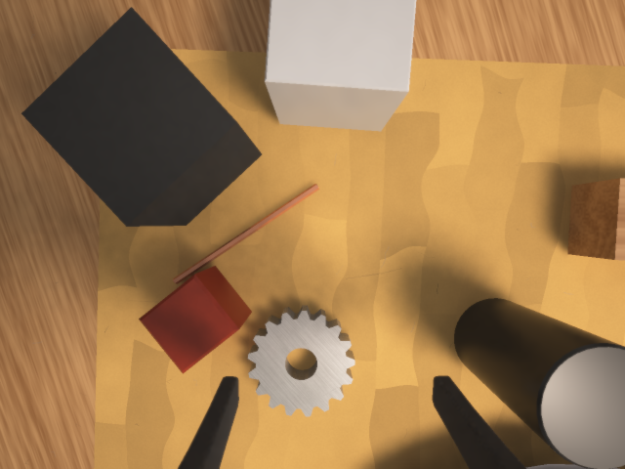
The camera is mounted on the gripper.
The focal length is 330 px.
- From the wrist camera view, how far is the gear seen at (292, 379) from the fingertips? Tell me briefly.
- I'd put it at 0.040 m.
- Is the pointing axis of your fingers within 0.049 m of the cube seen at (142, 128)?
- no
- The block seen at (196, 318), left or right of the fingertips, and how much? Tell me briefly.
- Should be 0.050 m left.
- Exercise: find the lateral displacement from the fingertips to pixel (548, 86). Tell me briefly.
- 0.097 m right, more or less.
